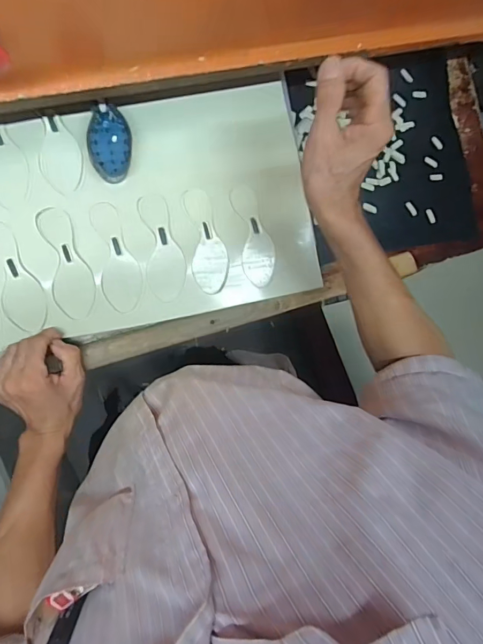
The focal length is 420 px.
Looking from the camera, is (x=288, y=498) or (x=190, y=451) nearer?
(x=288, y=498)

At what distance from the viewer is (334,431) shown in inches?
12.55

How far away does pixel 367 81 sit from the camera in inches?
13.78

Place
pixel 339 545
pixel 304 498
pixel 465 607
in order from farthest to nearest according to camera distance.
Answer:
1. pixel 304 498
2. pixel 339 545
3. pixel 465 607

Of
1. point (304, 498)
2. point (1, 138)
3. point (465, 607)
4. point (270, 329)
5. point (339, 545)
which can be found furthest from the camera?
point (270, 329)

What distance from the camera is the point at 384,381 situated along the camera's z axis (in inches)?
16.07

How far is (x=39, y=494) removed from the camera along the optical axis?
0.458 metres

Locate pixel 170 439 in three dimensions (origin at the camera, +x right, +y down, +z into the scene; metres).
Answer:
(-0.059, 0.097, 0.349)

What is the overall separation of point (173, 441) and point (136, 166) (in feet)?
1.104

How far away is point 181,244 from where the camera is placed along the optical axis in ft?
1.723

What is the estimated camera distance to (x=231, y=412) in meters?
0.346

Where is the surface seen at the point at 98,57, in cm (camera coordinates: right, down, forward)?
(-16.7, -30.9, 49.0)

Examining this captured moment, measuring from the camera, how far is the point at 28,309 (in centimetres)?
49.3

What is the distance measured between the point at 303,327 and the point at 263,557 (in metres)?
1.307

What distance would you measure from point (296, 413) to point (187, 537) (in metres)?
0.130

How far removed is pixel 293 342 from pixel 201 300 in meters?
1.058

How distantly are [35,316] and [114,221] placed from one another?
0.147m

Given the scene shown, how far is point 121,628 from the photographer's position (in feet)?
0.824

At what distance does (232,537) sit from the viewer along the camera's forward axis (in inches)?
9.96

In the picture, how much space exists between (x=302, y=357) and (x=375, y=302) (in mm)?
1152

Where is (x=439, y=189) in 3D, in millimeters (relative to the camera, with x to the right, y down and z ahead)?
(318, -212, 675)

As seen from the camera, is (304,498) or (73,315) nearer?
(304,498)

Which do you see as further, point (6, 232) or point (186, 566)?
point (6, 232)
